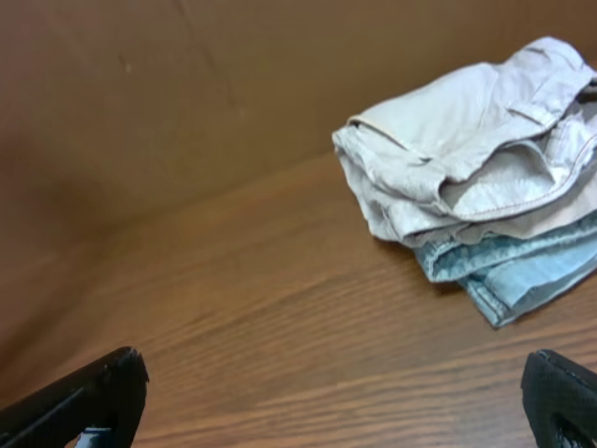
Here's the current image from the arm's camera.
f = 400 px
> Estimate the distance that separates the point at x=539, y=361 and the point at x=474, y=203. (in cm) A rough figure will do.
25 centimetres
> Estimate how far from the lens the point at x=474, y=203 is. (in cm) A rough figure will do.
31 centimetres
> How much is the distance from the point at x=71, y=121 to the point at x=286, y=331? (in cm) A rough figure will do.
42 centimetres
